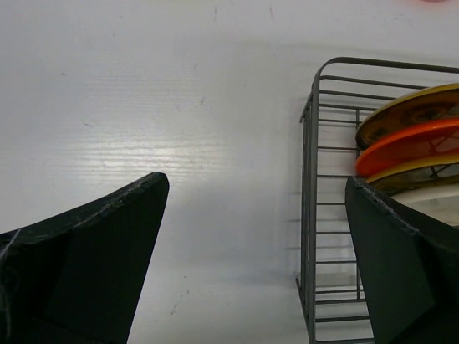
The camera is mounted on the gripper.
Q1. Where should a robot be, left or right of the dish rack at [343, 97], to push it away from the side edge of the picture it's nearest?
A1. right

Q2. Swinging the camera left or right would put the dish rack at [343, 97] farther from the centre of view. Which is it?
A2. left

